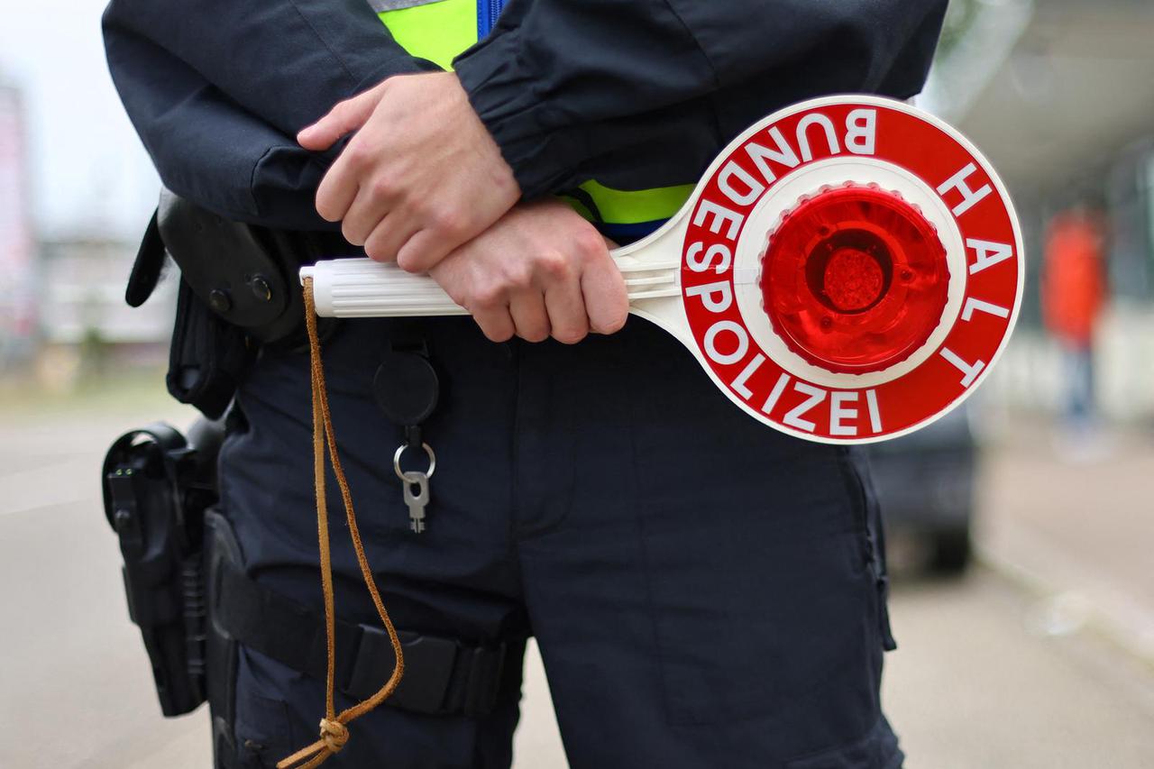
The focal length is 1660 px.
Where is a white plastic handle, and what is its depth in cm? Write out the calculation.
Pixel: (432, 299)
Opposite edges: (314, 292), (678, 279)
Span in the image = √((678 − 314)² + (292 − 279)²) = 364 px
Physical span ≈ 16.8 cm
Distance = focal length × physical span ÷ span in the image = 1660 × 16.8 ÷ 364 = 76.6 cm
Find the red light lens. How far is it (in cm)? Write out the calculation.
Pixel: (856, 279)
Opposite edges: (793, 210), (915, 349)
Span in the image = √((915 − 793)² + (349 − 210)²) = 185 px
Physical span ≈ 8.2 cm
Distance = focal length × physical span ÷ span in the image = 1660 × 8.2 ÷ 185 = 73.6 cm
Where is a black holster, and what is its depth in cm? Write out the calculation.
Pixel: (164, 547)
Opposite edges: (157, 425), (176, 714)
Span in the image = √((176 − 157)² + (714 − 425)²) = 290 px
Physical span ≈ 16.5 cm
Distance = focal length × physical span ÷ span in the image = 1660 × 16.5 ÷ 290 = 94.4 cm
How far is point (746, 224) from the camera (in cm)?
74.6
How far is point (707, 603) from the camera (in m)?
0.798
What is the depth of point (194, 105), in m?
0.808
